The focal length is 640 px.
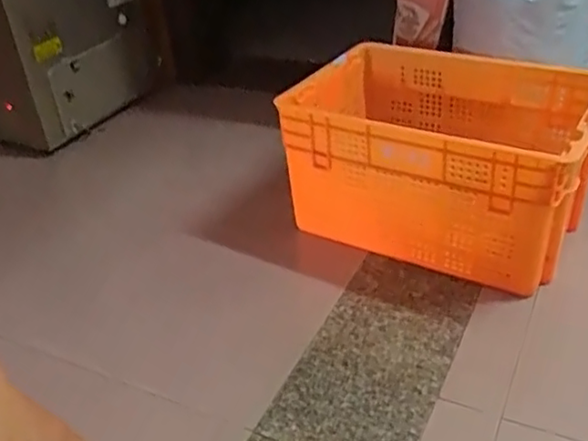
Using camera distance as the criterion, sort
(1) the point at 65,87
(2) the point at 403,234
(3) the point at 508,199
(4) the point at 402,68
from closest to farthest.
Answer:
(3) the point at 508,199
(2) the point at 403,234
(4) the point at 402,68
(1) the point at 65,87

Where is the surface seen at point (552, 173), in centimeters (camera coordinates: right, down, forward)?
(42.0, -7.6, 103.6)

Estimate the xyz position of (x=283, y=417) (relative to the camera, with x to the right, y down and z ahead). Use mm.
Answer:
(-18, 323, 1050)

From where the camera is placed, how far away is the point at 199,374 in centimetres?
166.5

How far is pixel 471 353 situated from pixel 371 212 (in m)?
0.364

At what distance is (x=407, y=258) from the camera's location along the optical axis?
1379 mm

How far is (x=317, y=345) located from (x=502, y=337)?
0.346m

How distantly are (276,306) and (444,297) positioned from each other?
422mm

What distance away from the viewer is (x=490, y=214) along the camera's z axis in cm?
118.1

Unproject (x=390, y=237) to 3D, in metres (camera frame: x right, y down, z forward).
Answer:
(0.206, 0.036, 1.370)

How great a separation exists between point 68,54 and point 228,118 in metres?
0.578

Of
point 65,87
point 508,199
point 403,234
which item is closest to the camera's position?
point 508,199

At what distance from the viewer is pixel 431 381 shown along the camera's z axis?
108.6 cm

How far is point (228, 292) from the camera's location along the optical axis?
5.407 feet

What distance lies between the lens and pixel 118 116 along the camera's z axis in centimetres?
205.7

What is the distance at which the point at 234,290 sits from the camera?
162.8cm

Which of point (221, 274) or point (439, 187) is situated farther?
point (221, 274)

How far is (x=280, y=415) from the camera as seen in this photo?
3.463 ft

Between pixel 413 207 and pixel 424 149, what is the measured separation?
156 mm

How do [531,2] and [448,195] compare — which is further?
[531,2]

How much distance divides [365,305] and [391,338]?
0.369 ft

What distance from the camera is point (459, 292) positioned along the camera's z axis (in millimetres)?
1318

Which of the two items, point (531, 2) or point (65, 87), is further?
point (65, 87)
